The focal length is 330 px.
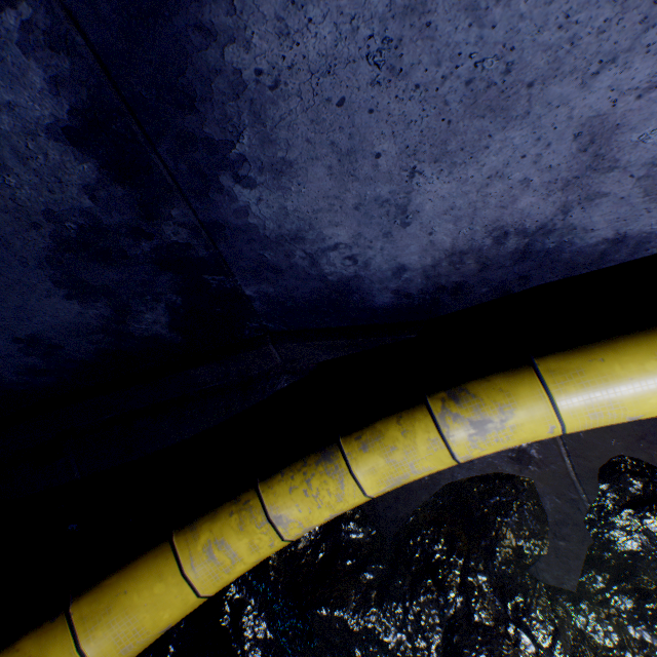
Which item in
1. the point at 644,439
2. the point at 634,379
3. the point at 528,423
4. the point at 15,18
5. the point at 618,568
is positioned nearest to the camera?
the point at 15,18

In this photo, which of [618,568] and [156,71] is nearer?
[156,71]

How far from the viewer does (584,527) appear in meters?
1.68

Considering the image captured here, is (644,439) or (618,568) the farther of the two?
(644,439)

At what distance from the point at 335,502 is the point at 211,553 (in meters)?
0.61

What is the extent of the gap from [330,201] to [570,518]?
199 cm

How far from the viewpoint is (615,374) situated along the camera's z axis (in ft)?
4.04

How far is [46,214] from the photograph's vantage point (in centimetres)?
122

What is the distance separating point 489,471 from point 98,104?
236 centimetres

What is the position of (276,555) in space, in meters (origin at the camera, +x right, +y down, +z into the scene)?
(-0.27, 1.19, 1.72)

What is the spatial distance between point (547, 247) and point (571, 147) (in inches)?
18.0

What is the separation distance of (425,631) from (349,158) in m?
2.10

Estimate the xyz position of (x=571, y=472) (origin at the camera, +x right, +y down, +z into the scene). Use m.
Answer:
(1.32, 0.78, 1.79)

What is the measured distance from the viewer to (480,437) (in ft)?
4.75

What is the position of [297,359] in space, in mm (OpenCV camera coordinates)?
(-206, 206, 2156)

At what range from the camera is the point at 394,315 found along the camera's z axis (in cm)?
189

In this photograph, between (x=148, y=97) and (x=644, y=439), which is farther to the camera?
(x=644, y=439)

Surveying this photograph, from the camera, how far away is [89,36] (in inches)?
34.7

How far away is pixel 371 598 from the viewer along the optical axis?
5.46 feet

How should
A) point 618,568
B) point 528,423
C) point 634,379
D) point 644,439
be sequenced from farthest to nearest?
1. point 644,439
2. point 618,568
3. point 528,423
4. point 634,379

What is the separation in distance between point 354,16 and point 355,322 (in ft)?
4.48

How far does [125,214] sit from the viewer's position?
50.8 inches

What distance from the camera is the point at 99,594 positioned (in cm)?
142
